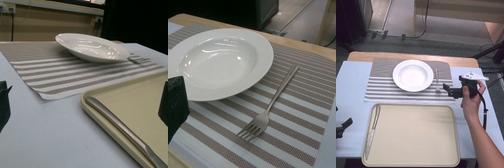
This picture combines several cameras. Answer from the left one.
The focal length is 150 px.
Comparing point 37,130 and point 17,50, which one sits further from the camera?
point 17,50

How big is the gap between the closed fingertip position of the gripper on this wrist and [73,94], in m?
0.15

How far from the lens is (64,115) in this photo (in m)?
0.21

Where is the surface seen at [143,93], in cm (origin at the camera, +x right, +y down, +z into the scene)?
(11.7, 1.9, 31.8)

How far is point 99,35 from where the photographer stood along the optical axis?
2.18 metres

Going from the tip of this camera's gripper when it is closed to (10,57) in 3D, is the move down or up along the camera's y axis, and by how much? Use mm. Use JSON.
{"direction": "up", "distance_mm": 61}

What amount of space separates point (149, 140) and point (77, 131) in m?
0.10

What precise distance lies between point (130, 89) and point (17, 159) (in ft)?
0.80

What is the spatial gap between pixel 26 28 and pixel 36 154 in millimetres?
1591

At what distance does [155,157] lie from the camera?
176 millimetres

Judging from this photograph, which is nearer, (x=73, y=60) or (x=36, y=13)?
(x=73, y=60)

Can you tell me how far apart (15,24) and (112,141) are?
155.7 cm

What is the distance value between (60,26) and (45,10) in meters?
0.26

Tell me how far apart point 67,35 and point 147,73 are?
0.852ft

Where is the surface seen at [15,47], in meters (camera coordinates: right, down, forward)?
(-0.186, -0.099, 0.393)

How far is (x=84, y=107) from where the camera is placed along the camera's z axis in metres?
0.22

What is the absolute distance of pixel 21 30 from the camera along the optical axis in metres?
1.48

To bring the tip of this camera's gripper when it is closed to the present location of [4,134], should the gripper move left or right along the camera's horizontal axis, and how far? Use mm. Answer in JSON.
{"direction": "left", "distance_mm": 86}

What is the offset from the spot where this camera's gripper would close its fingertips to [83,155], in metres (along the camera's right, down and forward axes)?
(0.002, 0.075, 0.052)

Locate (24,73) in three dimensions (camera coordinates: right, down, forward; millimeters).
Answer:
(-115, -19, 280)

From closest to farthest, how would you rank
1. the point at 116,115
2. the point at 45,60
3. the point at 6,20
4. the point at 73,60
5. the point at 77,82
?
1. the point at 116,115
2. the point at 77,82
3. the point at 45,60
4. the point at 73,60
5. the point at 6,20

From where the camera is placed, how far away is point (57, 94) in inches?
9.70

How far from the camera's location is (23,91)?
23.4 centimetres

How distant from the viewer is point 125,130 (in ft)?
0.66

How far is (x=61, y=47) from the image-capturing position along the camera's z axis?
477mm

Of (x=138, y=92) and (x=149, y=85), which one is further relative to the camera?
(x=149, y=85)

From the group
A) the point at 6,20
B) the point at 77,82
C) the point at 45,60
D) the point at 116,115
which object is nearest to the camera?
the point at 116,115
